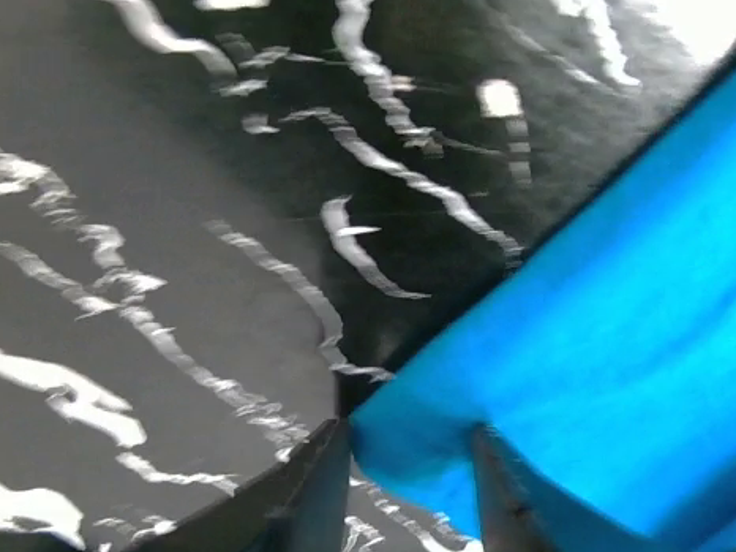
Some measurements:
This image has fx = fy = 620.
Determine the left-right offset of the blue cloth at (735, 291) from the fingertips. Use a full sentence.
Measured left/right from the fingertips, the blue cloth at (735, 291) sits 64 mm right.
